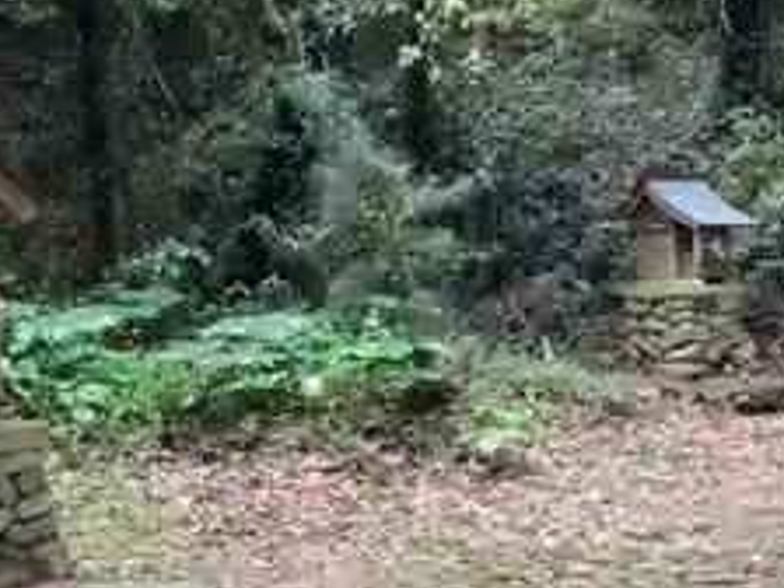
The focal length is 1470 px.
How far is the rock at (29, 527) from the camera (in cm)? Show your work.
Opposite edges: (5, 539), (60, 519)
Actual size ≈ 24.8 cm
Apparent size = √((60 - 5)² + (539 - 519)²) = 59 px
Distance from the camera = focal length · actual size / apparent size = 1470 · 24.8 / 59 = 617.9 cm
